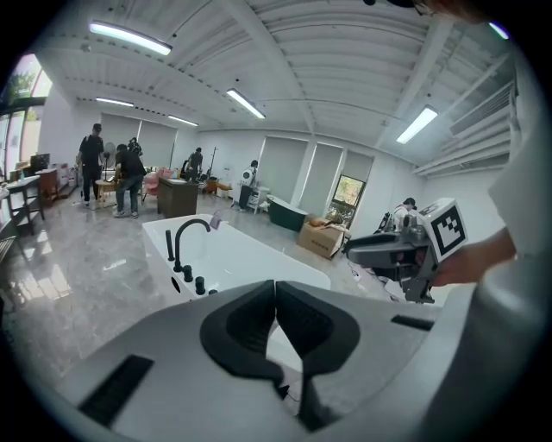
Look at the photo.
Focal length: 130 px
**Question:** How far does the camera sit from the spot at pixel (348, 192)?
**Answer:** Depth: 3.52 m.

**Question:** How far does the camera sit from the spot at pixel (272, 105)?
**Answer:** Depth: 2.62 m.

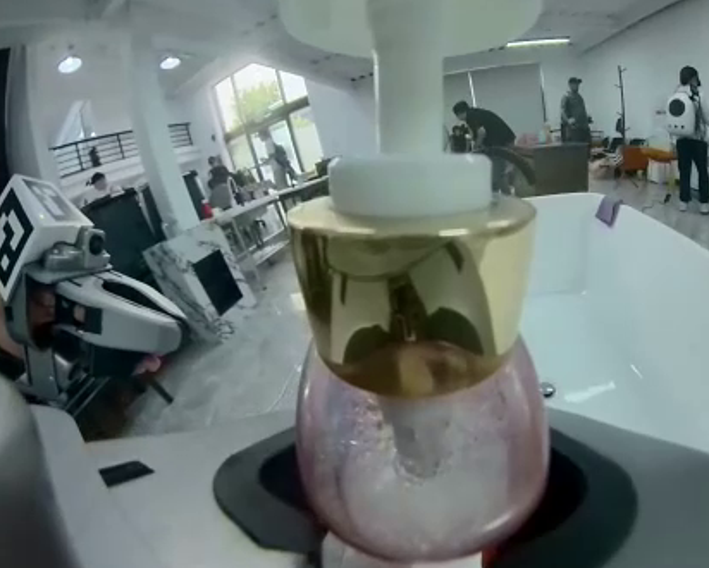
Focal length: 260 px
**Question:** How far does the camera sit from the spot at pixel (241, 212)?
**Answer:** Depth: 2.37 m.

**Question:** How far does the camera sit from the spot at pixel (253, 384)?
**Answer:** Depth: 1.46 m.

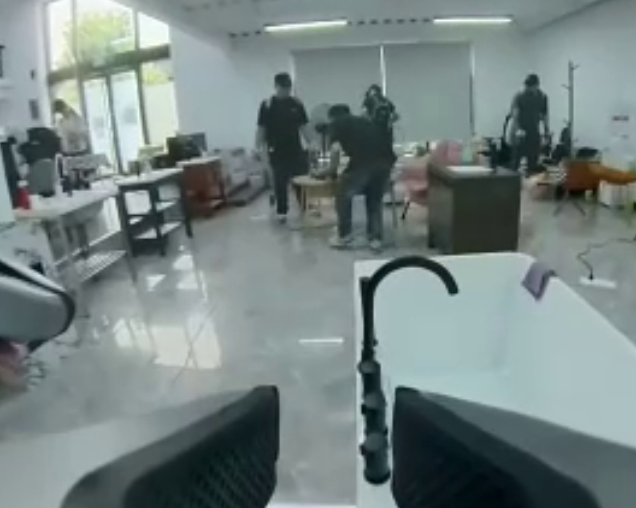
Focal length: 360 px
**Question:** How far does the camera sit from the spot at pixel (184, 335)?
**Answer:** Depth: 2.15 m.

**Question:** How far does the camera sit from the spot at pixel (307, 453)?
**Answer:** Depth: 1.32 m.

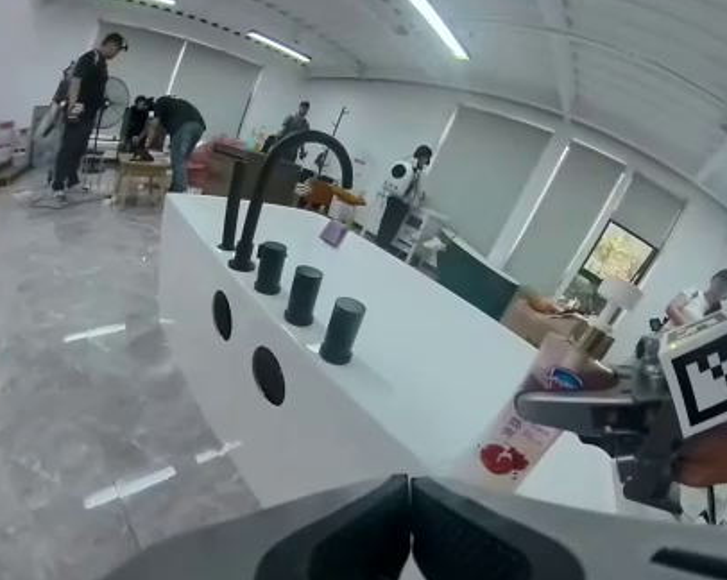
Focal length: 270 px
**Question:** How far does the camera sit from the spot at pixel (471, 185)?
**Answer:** Depth: 3.78 m.

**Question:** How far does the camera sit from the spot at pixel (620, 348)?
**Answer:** Depth: 2.48 m.

